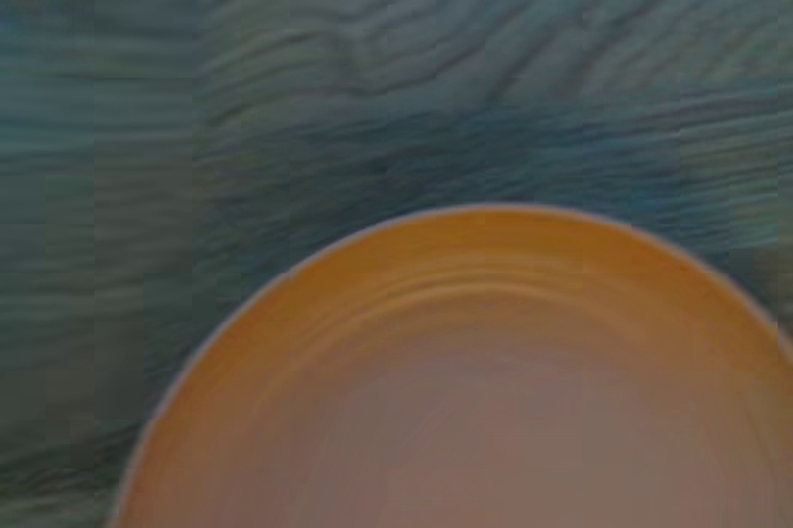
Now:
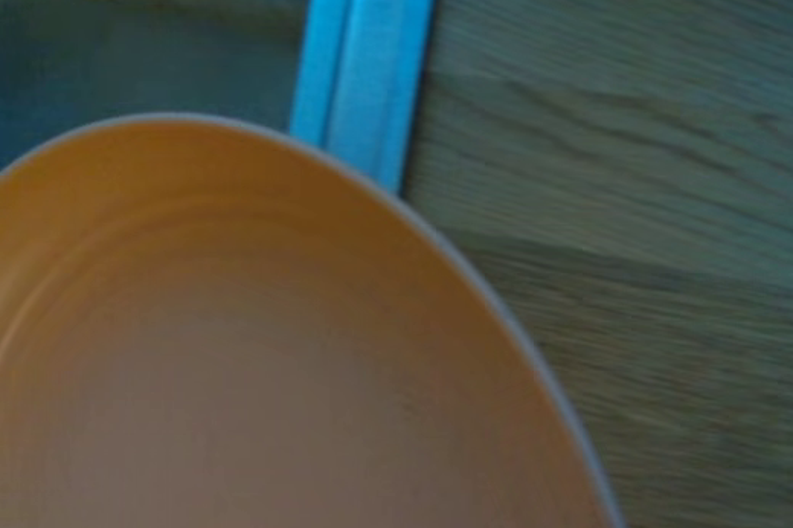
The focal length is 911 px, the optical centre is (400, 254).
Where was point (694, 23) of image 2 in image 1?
out of view
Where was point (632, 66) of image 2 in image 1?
out of view
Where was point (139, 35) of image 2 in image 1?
out of view
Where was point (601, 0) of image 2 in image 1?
out of view
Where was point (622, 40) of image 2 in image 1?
out of view
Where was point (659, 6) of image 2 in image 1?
out of view
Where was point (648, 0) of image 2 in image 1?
out of view
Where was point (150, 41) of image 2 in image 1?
out of view
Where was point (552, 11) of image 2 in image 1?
out of view
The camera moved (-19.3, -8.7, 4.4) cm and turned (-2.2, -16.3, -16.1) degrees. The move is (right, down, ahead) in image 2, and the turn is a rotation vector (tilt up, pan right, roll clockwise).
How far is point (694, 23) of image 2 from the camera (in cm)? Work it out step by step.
Same point in image 1: out of view, so can't triangulate
Depth ≈ 27.4 cm
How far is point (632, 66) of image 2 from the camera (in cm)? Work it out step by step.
Same point in image 1: out of view, so can't triangulate
Depth ≈ 27.8 cm
